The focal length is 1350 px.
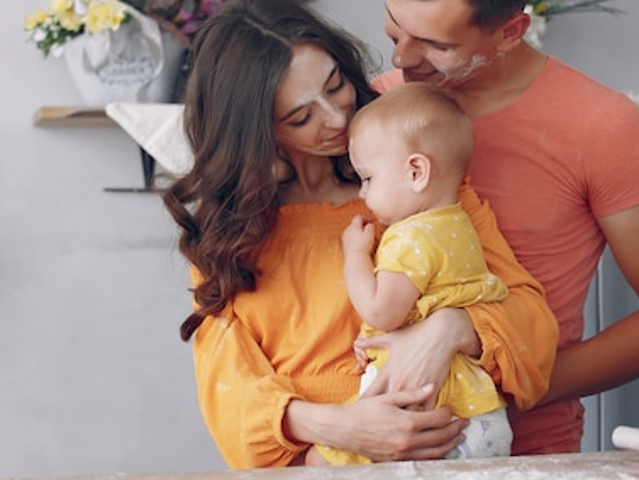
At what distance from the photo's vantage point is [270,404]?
5.80 ft

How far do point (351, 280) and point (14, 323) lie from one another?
1.54 m

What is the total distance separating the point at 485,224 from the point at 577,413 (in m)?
0.35

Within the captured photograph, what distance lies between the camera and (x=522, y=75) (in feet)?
6.69

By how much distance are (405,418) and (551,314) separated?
0.28m

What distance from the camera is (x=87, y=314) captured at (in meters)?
3.15

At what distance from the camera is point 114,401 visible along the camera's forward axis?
125 inches

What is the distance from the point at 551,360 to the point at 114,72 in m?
1.41

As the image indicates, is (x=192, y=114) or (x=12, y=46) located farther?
(x=12, y=46)

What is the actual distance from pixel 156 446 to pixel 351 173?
56.3 inches

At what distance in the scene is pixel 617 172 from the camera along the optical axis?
1.97m

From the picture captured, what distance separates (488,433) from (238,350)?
1.17 feet

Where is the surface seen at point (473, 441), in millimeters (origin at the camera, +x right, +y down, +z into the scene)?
(195, 255, 1725)

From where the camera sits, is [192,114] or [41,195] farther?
[41,195]

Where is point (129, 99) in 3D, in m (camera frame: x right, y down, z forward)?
(-0.41, -0.31, 2.92)

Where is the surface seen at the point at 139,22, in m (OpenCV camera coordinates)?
(-0.39, -0.47, 2.89)

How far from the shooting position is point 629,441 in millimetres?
1473

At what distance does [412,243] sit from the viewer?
1737 millimetres

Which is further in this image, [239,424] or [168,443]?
[168,443]

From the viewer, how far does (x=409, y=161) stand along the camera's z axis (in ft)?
5.86

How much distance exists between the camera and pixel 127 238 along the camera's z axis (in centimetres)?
317
